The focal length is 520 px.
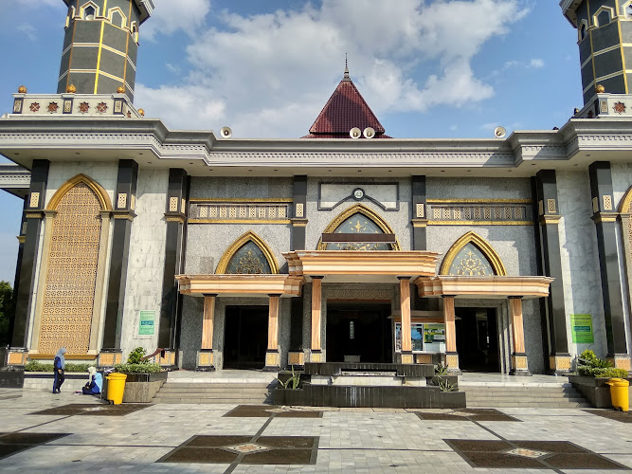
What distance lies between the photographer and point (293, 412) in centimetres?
1108

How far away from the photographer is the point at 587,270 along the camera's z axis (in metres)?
16.7

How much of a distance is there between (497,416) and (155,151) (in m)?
12.5

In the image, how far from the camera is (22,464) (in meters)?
6.59

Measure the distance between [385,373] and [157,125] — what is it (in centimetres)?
1037

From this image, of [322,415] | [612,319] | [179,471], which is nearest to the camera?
[179,471]

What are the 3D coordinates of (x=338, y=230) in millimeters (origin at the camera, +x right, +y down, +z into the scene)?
(796, -215, 18125)

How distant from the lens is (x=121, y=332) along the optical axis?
54.1ft

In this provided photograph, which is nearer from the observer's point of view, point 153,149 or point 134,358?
point 134,358

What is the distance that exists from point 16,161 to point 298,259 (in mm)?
10417

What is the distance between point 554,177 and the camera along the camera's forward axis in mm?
17359

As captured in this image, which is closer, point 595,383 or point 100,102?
point 595,383

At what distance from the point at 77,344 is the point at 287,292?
6.68 m

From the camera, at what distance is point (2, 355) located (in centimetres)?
1697

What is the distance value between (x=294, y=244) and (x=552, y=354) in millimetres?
8989

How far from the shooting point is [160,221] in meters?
17.6

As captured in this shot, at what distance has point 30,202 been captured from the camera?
16828mm

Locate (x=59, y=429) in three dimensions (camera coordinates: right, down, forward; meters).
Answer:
(-4.41, 3.31, 8.90)

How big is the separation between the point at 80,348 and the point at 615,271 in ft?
54.9

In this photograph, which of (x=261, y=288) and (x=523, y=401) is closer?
(x=523, y=401)

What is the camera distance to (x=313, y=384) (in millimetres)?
12312

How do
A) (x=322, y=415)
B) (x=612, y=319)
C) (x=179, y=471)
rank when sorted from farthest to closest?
(x=612, y=319) > (x=322, y=415) > (x=179, y=471)

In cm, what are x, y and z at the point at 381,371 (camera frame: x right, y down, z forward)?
(172, 353, 1364)
